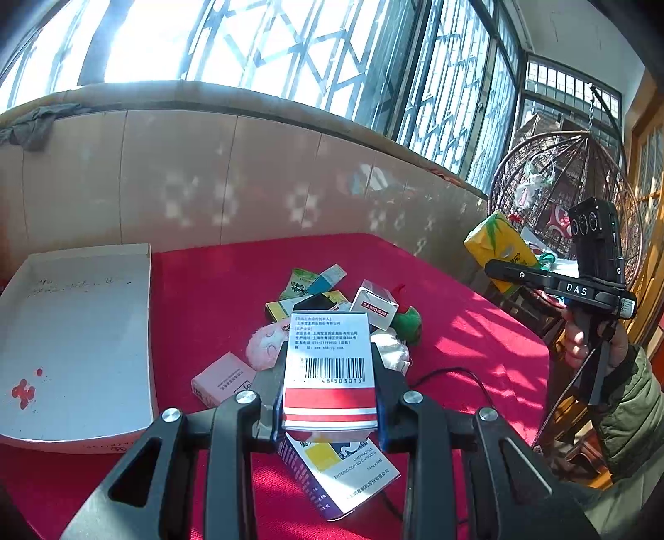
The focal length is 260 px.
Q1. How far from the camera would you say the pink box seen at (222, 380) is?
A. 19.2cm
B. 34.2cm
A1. A.

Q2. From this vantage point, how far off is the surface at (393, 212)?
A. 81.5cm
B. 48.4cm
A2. A.

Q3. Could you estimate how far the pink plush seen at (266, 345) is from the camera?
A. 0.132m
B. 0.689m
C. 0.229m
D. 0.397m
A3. C.

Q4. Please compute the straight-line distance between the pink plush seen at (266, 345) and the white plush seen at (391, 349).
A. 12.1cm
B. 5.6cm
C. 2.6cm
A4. A.

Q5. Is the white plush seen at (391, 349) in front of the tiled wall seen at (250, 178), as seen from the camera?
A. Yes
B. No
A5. A.

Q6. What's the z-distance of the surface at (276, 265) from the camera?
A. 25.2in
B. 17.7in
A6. B.

